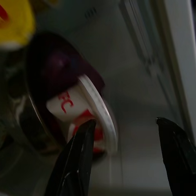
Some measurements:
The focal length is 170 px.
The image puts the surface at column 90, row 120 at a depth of 4.2 inches.
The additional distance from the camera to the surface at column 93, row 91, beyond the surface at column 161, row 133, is 1.8 inches.
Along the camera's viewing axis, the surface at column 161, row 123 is 3.7 inches out.
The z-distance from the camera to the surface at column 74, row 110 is 5.7 inches.
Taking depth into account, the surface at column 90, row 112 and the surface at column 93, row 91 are 0.7 inches apart.
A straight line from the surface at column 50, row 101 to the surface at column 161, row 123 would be 3.9 inches long.
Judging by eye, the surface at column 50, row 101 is 5.9 inches from the camera.
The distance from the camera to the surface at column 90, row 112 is 5.7 inches.
